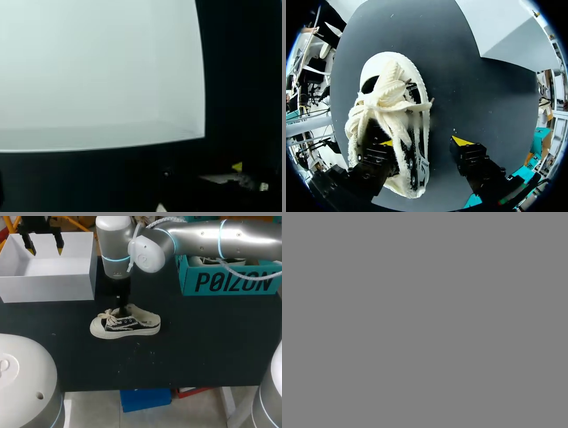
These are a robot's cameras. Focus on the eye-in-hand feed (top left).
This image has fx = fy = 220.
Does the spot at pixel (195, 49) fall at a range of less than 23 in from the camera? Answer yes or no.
Yes.
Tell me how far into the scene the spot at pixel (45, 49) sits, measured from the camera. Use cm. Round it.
31 cm.
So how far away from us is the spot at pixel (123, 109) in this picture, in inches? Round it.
14 in.
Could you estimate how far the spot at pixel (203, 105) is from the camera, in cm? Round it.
23 cm.
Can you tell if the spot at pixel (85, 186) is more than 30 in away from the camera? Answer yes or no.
No.
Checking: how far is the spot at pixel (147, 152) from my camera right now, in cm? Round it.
37 cm.
